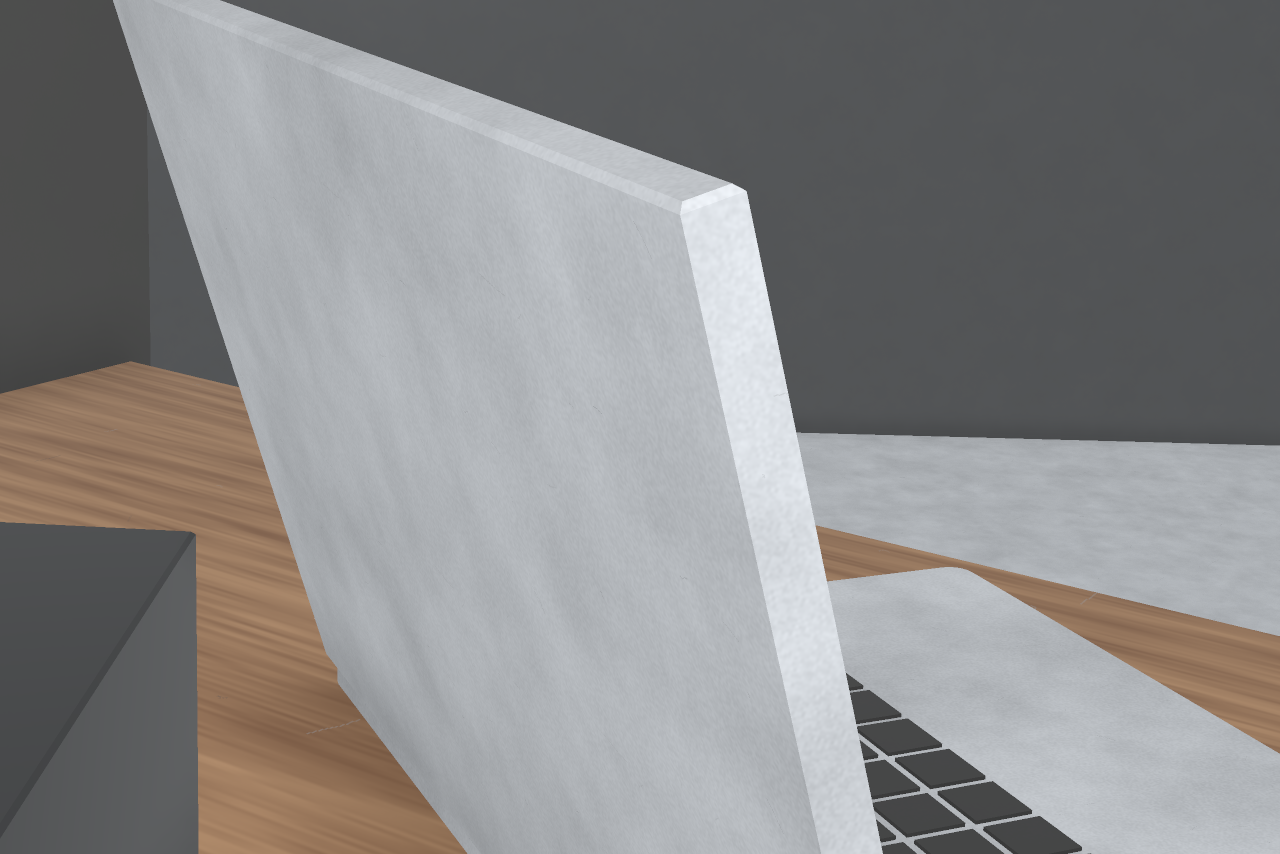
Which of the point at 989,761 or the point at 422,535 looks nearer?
the point at 422,535

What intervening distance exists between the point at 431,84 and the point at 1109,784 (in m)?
0.28

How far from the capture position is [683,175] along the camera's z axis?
21.3cm

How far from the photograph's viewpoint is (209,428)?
30.28 inches

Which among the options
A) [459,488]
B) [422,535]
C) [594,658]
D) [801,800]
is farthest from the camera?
[422,535]

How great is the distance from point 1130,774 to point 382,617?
190 millimetres

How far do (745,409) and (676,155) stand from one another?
2864 mm

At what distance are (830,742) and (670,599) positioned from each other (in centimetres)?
3.2

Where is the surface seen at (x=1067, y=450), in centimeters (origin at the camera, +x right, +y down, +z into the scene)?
(69.3, 3.8, 317.8)

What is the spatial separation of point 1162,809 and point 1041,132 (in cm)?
272.4

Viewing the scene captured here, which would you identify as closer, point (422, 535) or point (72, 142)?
point (422, 535)

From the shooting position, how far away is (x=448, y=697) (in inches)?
16.07

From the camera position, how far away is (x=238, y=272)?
451mm

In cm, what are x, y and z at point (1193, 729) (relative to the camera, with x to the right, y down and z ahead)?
(14.6, 8.0, 51.6)

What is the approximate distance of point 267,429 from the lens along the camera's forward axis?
494 mm

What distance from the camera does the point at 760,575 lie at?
22.0cm

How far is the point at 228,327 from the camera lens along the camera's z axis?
0.49 m

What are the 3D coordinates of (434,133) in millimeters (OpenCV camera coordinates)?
(-28, -41, 272)

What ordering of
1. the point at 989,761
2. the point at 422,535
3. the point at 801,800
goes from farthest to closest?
1. the point at 989,761
2. the point at 422,535
3. the point at 801,800

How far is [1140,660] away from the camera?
59.1 centimetres

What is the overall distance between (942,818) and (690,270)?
0.28 metres

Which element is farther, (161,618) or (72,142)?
(72,142)

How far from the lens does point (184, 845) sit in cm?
41.5
